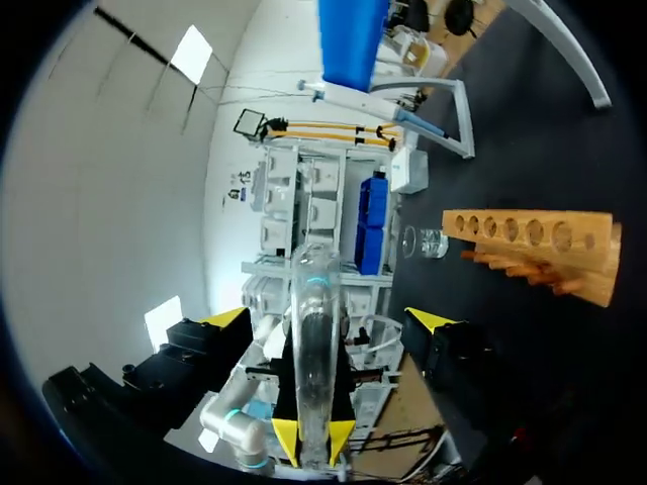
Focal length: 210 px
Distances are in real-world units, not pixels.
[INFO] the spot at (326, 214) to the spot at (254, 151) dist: 4 feet.
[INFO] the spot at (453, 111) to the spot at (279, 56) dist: 10 feet.
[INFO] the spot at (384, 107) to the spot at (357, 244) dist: 7 feet.
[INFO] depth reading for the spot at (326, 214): 6 feet.
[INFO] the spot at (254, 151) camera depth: 8 feet.
